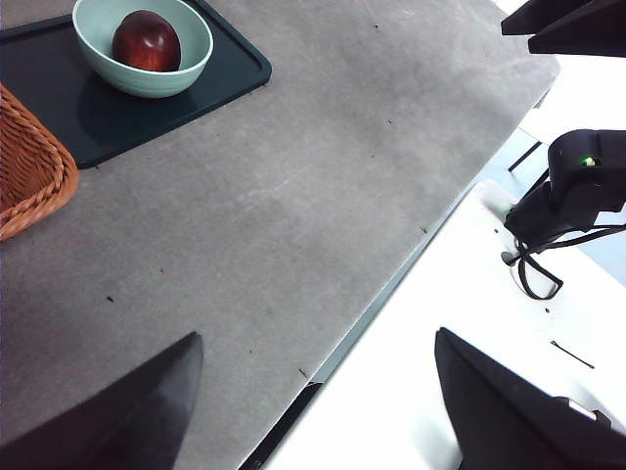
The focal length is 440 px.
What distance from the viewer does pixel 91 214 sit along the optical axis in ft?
1.189

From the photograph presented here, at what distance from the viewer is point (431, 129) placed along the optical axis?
0.597 m

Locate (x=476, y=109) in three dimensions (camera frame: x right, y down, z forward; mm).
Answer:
(233, -189, 665)

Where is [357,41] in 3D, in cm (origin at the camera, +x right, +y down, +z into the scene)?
(5.3, -27.7, 63.7)

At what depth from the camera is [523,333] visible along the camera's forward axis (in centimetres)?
47.4

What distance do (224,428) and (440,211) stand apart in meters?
0.334

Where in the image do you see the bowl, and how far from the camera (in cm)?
[197,54], 44.7 cm

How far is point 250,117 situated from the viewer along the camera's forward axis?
48.5cm

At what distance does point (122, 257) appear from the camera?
0.355m

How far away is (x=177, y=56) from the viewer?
431mm

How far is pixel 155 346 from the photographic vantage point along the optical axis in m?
0.331

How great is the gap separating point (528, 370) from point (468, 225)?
17.0 cm

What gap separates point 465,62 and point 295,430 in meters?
0.628

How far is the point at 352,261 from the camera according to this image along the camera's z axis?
0.437 meters

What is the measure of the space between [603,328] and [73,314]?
547 mm

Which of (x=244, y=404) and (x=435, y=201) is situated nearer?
(x=244, y=404)

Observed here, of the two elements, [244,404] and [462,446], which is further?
[244,404]

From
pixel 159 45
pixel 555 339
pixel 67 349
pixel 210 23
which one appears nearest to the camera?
pixel 67 349
